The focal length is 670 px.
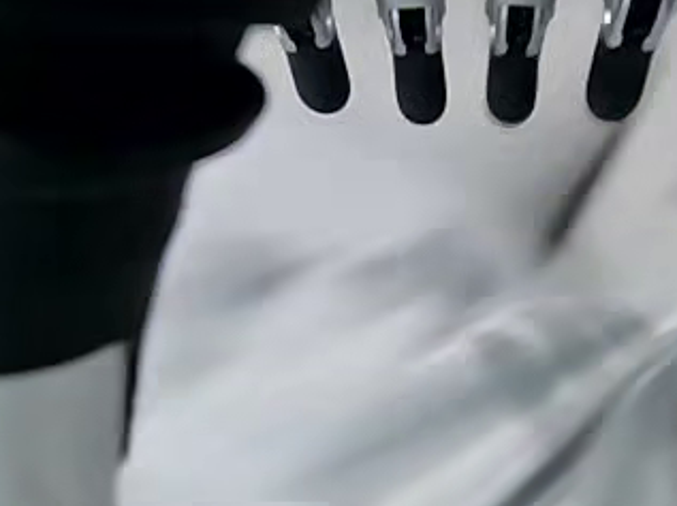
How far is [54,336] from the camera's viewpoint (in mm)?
66

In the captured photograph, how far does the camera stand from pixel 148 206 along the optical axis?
0.064 m

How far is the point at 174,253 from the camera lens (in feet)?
1.300

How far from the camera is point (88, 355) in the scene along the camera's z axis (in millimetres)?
69

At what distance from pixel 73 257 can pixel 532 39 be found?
15.3cm

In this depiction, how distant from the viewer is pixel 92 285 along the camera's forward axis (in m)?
0.065

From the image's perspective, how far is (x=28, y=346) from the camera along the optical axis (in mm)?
66

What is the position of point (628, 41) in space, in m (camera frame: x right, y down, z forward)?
(0.069, -0.051, 0.152)

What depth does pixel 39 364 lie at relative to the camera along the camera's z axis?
2.63 inches

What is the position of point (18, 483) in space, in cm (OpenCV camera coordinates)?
(-3.1, 2.3, 7.4)

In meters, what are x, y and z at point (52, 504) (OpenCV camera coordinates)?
(-0.030, 0.027, 0.079)

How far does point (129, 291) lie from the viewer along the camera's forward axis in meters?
0.068

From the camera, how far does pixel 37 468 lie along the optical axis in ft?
0.243

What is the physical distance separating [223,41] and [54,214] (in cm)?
2.0

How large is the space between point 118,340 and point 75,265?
1.1 cm
